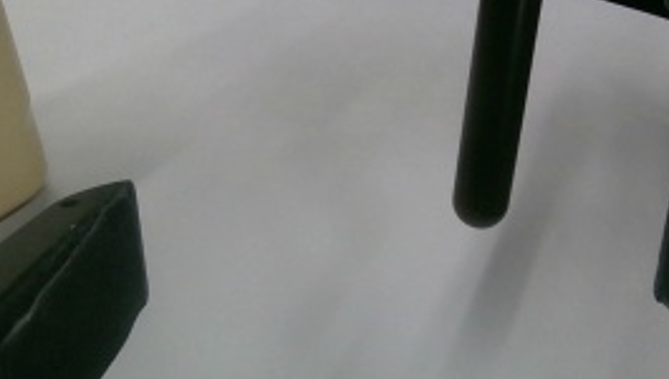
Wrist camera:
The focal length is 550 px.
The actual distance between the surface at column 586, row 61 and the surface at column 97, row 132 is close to 32.9 cm.
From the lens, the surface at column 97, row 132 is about 27.2 cm away.
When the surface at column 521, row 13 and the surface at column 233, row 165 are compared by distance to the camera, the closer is the surface at column 521, row 13.
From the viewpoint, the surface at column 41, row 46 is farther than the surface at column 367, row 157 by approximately 4.4 cm.
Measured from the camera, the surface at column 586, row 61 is 38.9 cm away.
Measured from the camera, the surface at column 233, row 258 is 22.3 cm away.
